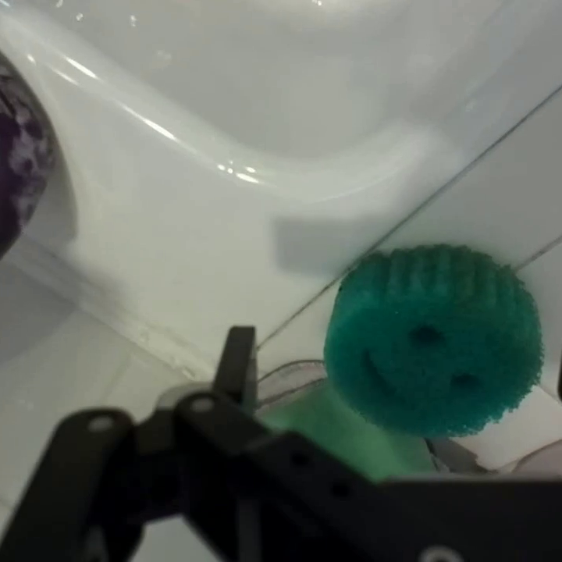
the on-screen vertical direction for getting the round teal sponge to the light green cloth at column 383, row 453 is down
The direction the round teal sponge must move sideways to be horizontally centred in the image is left.
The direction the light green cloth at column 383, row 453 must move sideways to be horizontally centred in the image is left.
